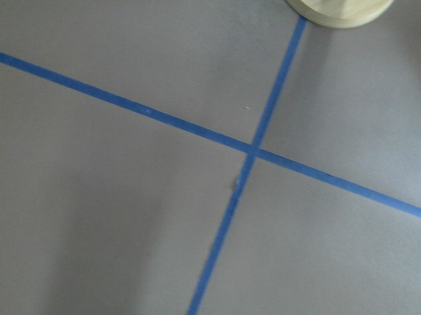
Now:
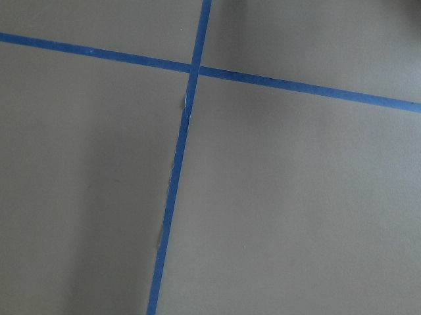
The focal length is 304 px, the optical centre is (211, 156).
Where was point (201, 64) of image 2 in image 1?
[260, 147]
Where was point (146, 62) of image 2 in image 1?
[204, 134]
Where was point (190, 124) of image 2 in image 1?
[237, 207]
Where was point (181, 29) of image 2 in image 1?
[247, 106]
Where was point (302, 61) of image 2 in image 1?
[360, 164]
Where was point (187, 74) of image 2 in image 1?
[244, 154]
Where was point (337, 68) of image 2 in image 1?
[393, 178]
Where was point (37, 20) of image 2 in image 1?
[96, 64]
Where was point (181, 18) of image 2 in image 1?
[249, 95]
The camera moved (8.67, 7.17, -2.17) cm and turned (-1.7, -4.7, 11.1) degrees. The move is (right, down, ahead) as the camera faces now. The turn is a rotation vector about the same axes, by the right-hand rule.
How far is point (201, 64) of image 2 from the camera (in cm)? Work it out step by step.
Same point in image 1: (260, 147)
Lens distortion: small
Corrected for the turn = (260, 147) rotated by (1.7, 4.7, -11.1) degrees = (282, 126)
Shift in x = 282 − 201 = 81 px
Pixels from centre = 282 − 211 = 71 px
Depth = (focal length × move right − pixels from centre × move ahead) / shift = (304 × 8.67 − 71 × (-2.17)) / 81 = (2635.68 − (-154.07)) / 81 = 2789.75 / 81 = 34.4 cm
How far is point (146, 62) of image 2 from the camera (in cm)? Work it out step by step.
Same point in image 1: (204, 134)
Lens distortion: small
Corrected for the turn = (204, 134) rotated by (1.7, 4.7, -11.1) degrees = (224, 124)
Shift in x = 224 − 146 = 78 px
Pixels from centre = 224 − 211 = 13 px
Depth = (focal length × move right − pixels from centre × move ahead) / shift = (304 × 8.67 − 13 × (-2.17)) / 78 = (2635.68 − (-28.21)) / 78 = 2663.89 / 78 = 34.2 cm
